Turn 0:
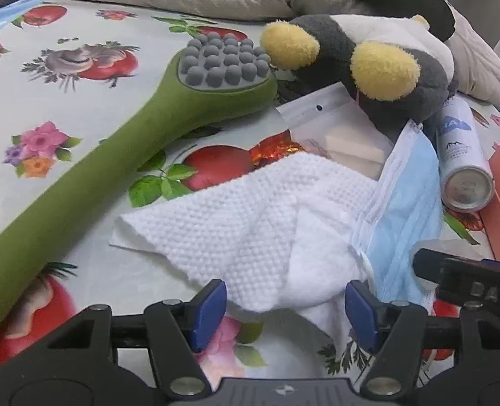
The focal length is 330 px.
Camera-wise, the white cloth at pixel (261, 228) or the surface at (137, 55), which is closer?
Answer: white cloth at pixel (261, 228)
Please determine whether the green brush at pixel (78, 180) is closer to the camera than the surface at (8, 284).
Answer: Nope.
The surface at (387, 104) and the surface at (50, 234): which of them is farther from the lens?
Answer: surface at (387, 104)
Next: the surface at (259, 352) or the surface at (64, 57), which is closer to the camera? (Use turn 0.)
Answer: surface at (259, 352)
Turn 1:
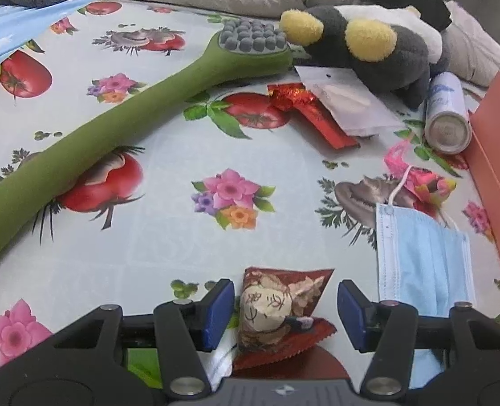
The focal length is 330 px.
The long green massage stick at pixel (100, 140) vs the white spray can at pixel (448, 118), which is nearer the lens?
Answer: long green massage stick
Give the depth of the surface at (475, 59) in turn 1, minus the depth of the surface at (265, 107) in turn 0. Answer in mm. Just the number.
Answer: 316
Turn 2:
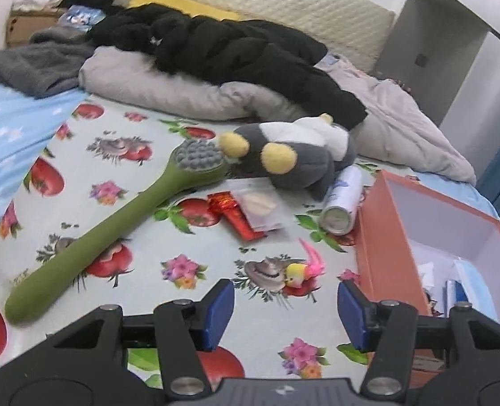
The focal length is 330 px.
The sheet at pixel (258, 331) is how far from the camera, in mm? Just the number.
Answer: 364
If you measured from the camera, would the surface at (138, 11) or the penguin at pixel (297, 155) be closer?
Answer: penguin at pixel (297, 155)
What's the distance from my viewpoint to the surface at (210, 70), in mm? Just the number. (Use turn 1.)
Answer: 314
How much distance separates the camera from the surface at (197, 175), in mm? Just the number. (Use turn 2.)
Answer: 535
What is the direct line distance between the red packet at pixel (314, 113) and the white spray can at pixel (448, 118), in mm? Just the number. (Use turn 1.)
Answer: 173
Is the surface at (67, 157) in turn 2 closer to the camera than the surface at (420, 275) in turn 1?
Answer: Nope.
